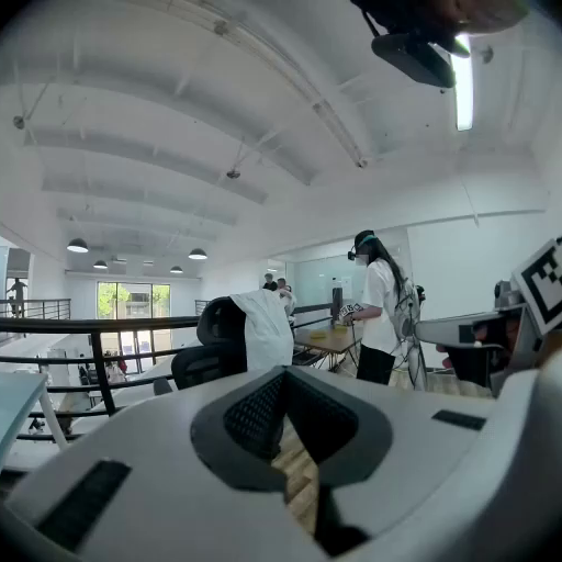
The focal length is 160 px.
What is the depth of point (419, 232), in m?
2.458
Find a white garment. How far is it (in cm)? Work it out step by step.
Pixel: (268, 334)
Edges: (245, 333), (287, 323)
Size in pixels = sqrt((287 - 245)**2 + (333 - 323)**2) = 43 px
Real size ~ 13.4 cm
Depth = focal length * real size / size in pixels = 160 * 13.4 / 43 = 49.9 cm
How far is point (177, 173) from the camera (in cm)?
293.8
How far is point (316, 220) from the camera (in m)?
3.392
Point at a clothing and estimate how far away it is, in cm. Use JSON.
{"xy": [375, 366], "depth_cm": 104.8}
